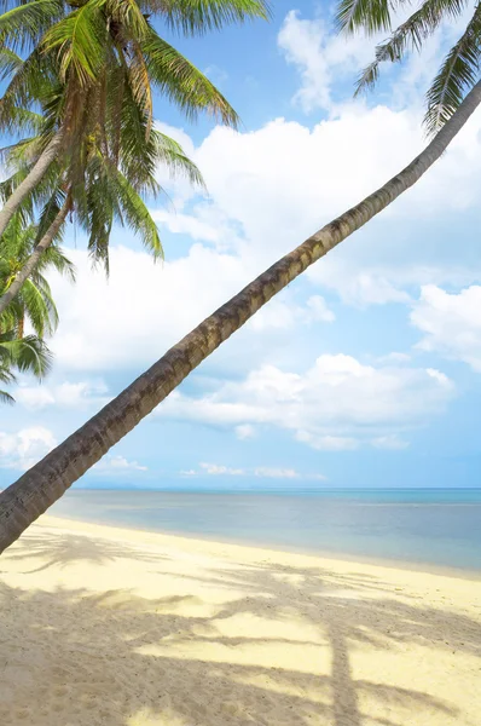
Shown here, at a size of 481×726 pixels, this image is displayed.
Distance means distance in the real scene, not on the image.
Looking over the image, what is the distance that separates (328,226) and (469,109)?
136 inches

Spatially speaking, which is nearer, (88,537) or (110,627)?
(110,627)

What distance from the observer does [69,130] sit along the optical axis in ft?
26.9

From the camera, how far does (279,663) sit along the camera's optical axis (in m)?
5.71

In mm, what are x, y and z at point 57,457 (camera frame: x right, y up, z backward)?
(-865, -448, -2625)

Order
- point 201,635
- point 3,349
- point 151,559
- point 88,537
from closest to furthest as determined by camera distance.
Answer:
point 201,635
point 151,559
point 88,537
point 3,349

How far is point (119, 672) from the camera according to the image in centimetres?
517

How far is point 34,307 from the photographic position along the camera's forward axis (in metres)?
17.3

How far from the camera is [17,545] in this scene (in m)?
12.8

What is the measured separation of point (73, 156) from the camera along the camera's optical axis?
9.41 metres

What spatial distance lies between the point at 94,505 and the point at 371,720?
1937 inches

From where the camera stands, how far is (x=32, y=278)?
17.5 meters

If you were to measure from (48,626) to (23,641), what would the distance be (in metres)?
0.71

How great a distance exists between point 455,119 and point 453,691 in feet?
19.4

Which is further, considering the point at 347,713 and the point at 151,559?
the point at 151,559

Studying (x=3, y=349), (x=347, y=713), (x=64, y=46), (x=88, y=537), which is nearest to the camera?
(x=347, y=713)

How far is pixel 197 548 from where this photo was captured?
16672 millimetres

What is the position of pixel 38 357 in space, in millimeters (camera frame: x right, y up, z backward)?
(-7031, 189, -19297)

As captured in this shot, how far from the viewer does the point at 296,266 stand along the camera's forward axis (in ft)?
12.8

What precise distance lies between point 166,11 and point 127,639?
355 inches

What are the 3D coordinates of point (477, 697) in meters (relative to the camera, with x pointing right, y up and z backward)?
(2.23, -3.14, -5.22)

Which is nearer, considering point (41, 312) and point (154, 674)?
point (154, 674)

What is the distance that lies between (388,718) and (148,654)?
247 cm
